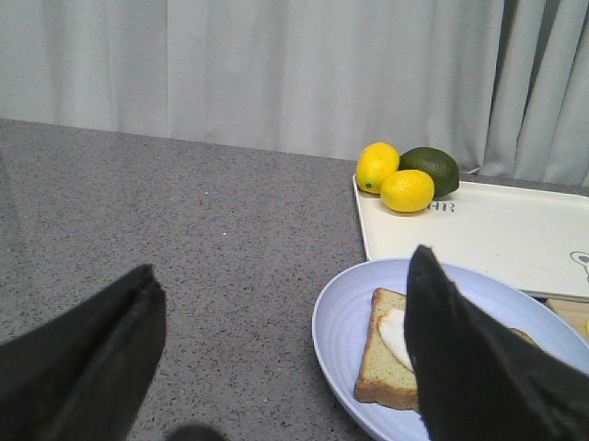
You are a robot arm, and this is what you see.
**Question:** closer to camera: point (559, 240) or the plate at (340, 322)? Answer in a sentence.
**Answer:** The plate at (340, 322) is closer to the camera.

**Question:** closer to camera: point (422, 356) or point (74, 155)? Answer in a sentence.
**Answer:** Point (422, 356) is closer to the camera.

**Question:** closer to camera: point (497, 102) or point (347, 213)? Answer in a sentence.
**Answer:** Point (347, 213) is closer to the camera.

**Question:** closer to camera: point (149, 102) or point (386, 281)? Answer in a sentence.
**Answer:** Point (386, 281) is closer to the camera.

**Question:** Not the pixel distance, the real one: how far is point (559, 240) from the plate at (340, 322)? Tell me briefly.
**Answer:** 14.3 inches or so.

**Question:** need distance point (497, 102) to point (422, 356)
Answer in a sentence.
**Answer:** It comes to 28.0 inches.

